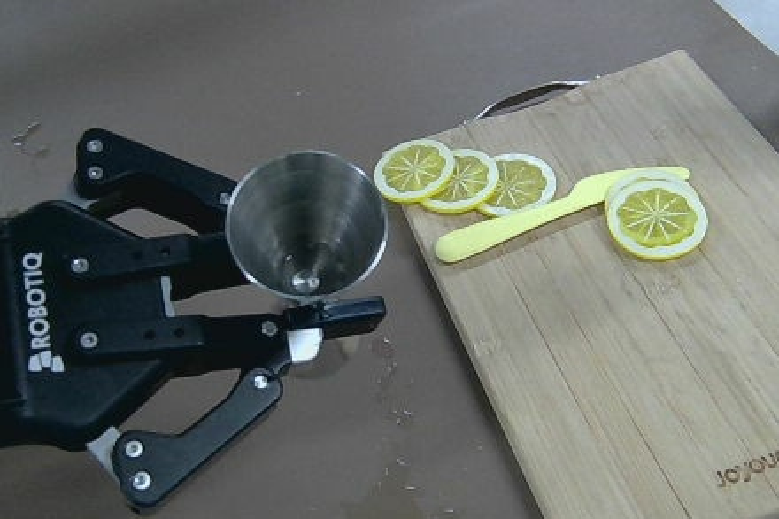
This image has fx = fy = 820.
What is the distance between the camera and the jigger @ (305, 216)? ~0.27 m.
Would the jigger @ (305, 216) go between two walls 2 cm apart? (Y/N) N.
